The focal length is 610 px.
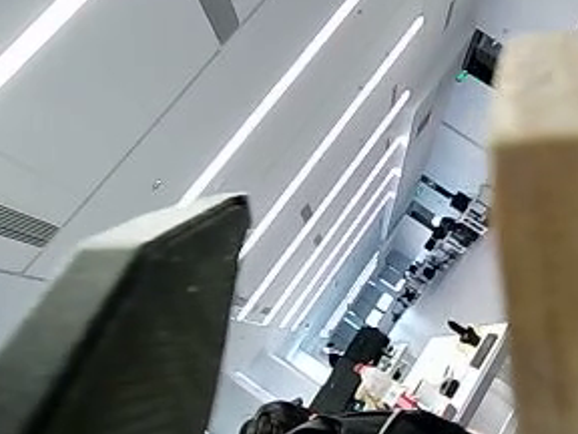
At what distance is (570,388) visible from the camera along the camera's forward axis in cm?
6.3

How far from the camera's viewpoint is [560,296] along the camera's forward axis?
0.059 meters

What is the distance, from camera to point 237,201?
100 mm

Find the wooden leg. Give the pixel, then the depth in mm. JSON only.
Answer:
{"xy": [576, 328], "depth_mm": 60}

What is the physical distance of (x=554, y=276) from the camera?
5.8 cm
